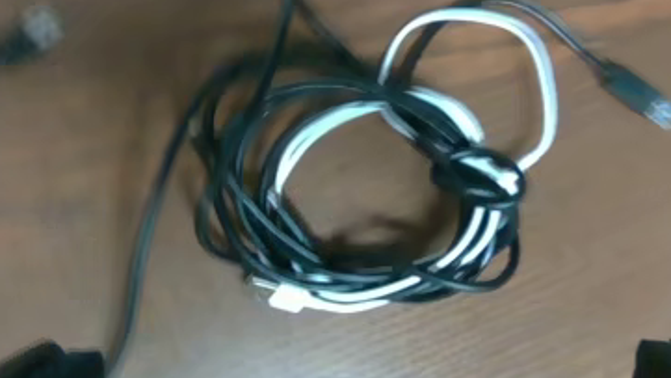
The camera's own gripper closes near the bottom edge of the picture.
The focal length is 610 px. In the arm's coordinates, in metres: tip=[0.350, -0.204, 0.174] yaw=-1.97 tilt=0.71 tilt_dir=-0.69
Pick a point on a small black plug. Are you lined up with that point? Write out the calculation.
Small black plug: at (632, 90)
Going straight down, the gripper lands at: (264, 325)
Gap right in the picture ≈ 0.193 m
Gap up in the picture ≈ 0.125 m
Picture right, in the arm's axes = (cos(yaw), sin(yaw)) = (cos(-1.97), sin(-1.97)) = (-0.389, -0.921)
Picture up, in the arm's axes = (-sin(yaw), cos(yaw)) = (0.921, -0.389)
Move = gap right × picture right + gap up × picture up = 0.193 × (-0.389, -0.921) + 0.125 × (0.921, -0.389) = (0.040, -0.226) m
New position = tip + move = (0.350, -0.204) + (0.040, -0.226) = (0.390, -0.430) m
Length of the move = √(0.040² + (-0.226)²) = 0.230 m
Lined up (within 0.02 m)? 0.230 ≥ 0.02, so no
